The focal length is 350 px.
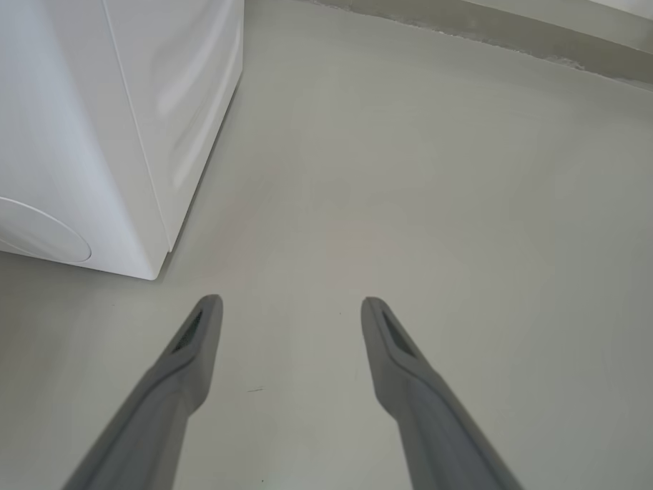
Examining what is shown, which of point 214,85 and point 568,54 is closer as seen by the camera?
point 214,85

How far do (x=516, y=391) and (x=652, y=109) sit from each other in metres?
0.764

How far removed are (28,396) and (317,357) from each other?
273 mm

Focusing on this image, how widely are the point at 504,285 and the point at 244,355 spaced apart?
12.66 inches

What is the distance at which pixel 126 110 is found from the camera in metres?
0.224

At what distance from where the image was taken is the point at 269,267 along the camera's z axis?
1.319 ft

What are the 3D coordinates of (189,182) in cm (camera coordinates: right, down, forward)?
(-16.1, -7.4, 39.7)

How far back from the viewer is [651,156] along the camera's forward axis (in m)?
0.683

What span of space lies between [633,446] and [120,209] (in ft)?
1.729

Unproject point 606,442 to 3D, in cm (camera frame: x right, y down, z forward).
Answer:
(27.6, 19.5, 36.7)

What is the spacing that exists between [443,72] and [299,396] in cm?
65.5

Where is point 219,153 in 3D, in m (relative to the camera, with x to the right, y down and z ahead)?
(-0.153, -0.131, 0.485)

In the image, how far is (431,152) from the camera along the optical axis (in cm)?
57.0

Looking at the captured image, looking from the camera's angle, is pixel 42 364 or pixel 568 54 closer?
pixel 42 364

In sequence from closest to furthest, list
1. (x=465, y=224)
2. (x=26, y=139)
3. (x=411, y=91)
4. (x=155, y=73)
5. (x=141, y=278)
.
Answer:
(x=26, y=139) → (x=155, y=73) → (x=141, y=278) → (x=465, y=224) → (x=411, y=91)

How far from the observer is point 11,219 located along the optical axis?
0.263 metres

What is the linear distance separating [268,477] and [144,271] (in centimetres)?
21.7

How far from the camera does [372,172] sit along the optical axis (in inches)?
20.52

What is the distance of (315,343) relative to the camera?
362mm

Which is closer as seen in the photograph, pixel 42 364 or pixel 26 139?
pixel 26 139

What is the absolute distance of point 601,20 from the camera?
32.47 inches

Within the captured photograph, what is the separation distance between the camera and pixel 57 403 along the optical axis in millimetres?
282

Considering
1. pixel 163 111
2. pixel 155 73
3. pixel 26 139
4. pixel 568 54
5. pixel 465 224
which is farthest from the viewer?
pixel 568 54
